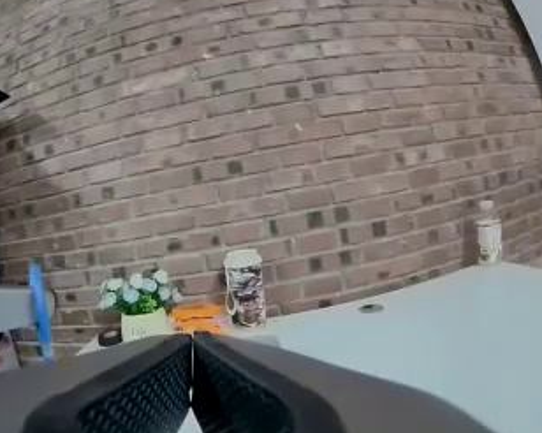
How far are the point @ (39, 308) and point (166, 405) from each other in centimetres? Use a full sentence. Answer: Point (166, 405) lies at a distance from the point @ (39, 308) of about 12.8 cm.
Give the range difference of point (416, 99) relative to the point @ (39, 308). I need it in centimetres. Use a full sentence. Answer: Along the depth axis, point (416, 99) lies beyond the point @ (39, 308) by 62.0 cm.
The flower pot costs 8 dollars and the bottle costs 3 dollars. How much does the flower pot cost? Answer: 8 dollars
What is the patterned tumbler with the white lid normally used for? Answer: It is used for holding and carrying a drink.
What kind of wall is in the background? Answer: A brick wall
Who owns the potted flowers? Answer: Can't tell from the photo
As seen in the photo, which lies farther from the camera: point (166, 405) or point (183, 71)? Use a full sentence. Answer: From the camera's viewpoint, the farther of point (166, 405) and point (183, 71) is point (183, 71).
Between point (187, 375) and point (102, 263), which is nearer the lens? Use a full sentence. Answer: Comparing point (102, 263) and point (187, 375), the smaller distance from the camera belongs to point (187, 375).
